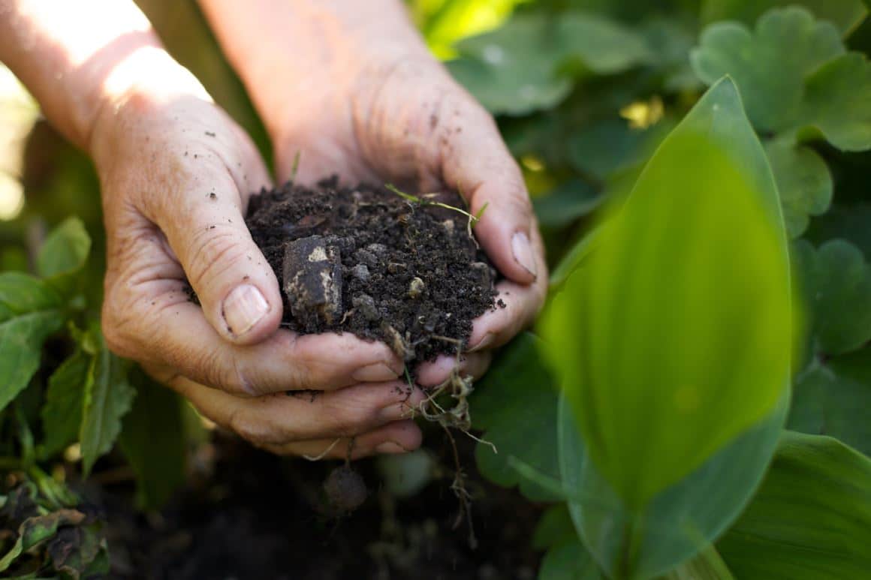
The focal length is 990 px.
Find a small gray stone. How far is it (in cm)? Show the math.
Location: (314, 280)
Opposite edges: (309, 236), (317, 326)
Size in pixels = √((317 − 309)² + (326 − 236)²) = 90 px
Real size ≈ 3.6 cm
Distance from the camera = focal length × real size ÷ size in pixels = 990 × 3.6 ÷ 90 = 39.6 cm
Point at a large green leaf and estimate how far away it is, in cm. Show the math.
Location: (679, 309)
Opposite edges: (627, 504), (735, 90)
Size in pixels = √((735 − 627)² + (504 − 90)²) = 428 px
Real size ≈ 12.7 cm
Distance from the camera = focal length × real size ÷ size in pixels = 990 × 12.7 ÷ 428 = 29.4 cm
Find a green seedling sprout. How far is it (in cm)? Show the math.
Location: (438, 204)
Opposite edges: (384, 185), (480, 216)
Size in pixels = √((480 − 384)² + (216 − 185)²) = 101 px
Real size ≈ 4.5 cm
Distance from the camera = focal length × real size ÷ size in pixels = 990 × 4.5 ÷ 101 = 44.1 cm
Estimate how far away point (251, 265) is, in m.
0.385
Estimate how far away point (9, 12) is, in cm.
47.7
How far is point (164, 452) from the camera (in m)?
0.528
